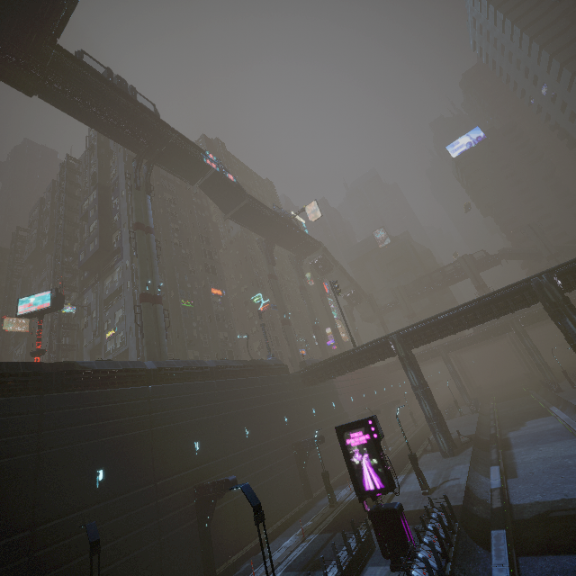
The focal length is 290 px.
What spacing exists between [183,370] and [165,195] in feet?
109

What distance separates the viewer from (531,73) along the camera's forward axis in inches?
2391

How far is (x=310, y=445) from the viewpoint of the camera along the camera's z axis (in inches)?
1106

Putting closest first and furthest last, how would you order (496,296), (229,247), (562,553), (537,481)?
(562,553) < (537,481) < (496,296) < (229,247)

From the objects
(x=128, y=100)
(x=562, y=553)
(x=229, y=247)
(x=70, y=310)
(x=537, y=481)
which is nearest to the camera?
(x=562, y=553)

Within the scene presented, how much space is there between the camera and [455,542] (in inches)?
526

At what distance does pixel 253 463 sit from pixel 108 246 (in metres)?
33.7

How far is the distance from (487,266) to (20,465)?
83.4m

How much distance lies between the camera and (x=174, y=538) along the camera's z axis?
56.7 feet

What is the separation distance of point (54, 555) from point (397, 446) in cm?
3680

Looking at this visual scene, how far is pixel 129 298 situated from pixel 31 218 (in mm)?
47136

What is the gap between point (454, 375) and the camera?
56844 millimetres

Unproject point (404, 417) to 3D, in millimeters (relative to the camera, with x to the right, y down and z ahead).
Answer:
(24989, 27691, 61750)

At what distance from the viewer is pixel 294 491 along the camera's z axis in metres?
27.0

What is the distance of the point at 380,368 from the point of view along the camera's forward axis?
6300 cm

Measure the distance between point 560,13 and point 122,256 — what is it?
287 ft

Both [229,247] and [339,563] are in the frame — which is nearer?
[339,563]

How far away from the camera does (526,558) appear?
1260 centimetres

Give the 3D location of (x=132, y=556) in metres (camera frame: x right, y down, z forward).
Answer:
(-8.30, 14.36, 15.40)

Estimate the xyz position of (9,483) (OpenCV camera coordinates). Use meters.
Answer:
(-12.83, 9.02, 13.27)

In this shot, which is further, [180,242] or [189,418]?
[180,242]

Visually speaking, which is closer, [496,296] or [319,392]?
[496,296]

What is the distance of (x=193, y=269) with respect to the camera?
47.0 meters
